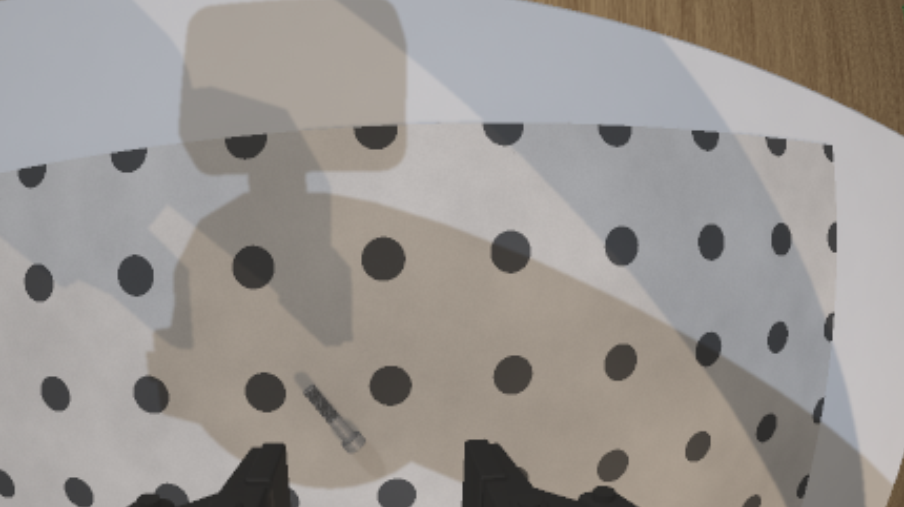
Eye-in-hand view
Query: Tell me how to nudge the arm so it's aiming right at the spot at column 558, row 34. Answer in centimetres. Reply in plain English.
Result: The lateral and vertical move bringing the gripper in line with the spot at column 558, row 34 is 6.6 cm right and 13.4 cm up.
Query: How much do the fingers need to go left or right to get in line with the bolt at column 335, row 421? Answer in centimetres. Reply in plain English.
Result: Seen from the wrist camera, the bolt at column 335, row 421 is offset from the fingertips by 1.3 cm left.
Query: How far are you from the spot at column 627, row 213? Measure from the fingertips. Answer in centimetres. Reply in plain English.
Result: From the end effector fingertips to the spot at column 627, row 213 it is 12.7 cm.
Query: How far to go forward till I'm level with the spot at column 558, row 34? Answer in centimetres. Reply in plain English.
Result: For the fingertips to be even with the spot at column 558, row 34, the arm must advance 5.6 cm.
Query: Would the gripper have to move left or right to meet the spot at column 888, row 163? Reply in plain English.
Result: With respect to the fingers, the spot at column 888, row 163 is located on the right.
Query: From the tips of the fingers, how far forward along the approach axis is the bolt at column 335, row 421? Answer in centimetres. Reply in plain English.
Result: Along where the gripper points, the separation between its tips and the bolt at column 335, row 421 is 4.6 cm.
